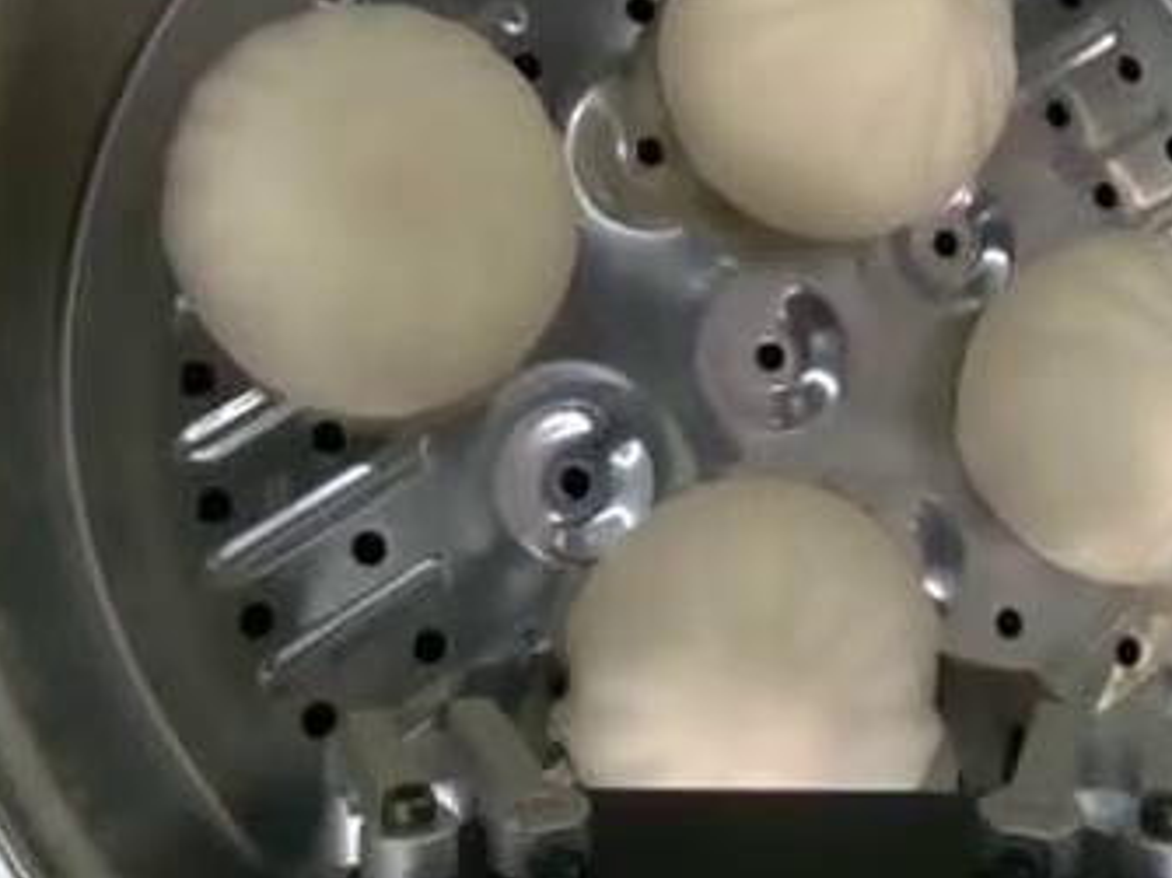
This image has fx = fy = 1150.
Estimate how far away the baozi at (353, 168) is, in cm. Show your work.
Real span ≈ 7.1 cm
Edges: (308, 15), (426, 411)
Span in pixels = sqrt((426 - 308)^2 + (411 - 15)^2) = 413 px
Distance from the camera = focal length * real span / span in pixels = 1150 * 7.1 / 413 = 19.8 cm
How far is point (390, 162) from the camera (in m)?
0.19
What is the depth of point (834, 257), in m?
0.25
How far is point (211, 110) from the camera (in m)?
0.19
